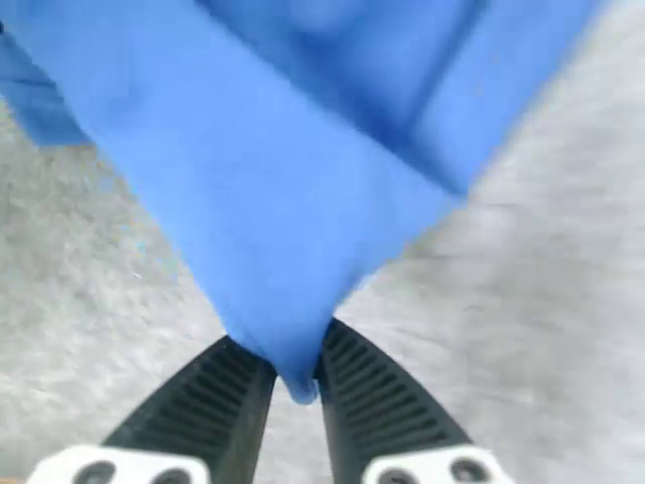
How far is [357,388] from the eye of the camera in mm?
99

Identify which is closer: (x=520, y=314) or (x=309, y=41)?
(x=309, y=41)

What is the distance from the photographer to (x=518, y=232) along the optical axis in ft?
0.668

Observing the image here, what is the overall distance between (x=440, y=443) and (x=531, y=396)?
0.184 m

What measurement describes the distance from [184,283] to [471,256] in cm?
12.8

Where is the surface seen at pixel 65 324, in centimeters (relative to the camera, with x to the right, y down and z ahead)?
(-11.8, 3.6, 20.2)

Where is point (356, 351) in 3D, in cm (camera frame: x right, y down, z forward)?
(0.6, 2.7, 11.2)

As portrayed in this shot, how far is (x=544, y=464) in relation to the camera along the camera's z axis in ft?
0.840

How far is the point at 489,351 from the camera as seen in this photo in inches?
8.90

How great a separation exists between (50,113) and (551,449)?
286mm

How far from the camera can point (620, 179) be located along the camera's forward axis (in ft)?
0.649

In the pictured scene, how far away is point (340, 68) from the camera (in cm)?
16.2

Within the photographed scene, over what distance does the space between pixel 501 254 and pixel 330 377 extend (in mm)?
132

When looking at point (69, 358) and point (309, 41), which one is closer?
point (309, 41)

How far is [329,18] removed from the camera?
0.155m

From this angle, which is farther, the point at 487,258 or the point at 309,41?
the point at 487,258

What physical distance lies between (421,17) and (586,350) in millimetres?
180

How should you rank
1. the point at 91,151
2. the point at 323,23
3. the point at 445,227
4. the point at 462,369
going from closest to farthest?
the point at 323,23 → the point at 91,151 → the point at 445,227 → the point at 462,369

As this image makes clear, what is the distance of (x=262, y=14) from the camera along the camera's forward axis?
15.1 cm

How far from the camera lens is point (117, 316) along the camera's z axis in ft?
0.664

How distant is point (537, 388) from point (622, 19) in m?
0.173

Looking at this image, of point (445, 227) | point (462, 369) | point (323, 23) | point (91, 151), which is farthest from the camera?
point (462, 369)

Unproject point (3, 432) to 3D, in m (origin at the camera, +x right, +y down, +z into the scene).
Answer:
(-0.160, 0.092, 0.219)
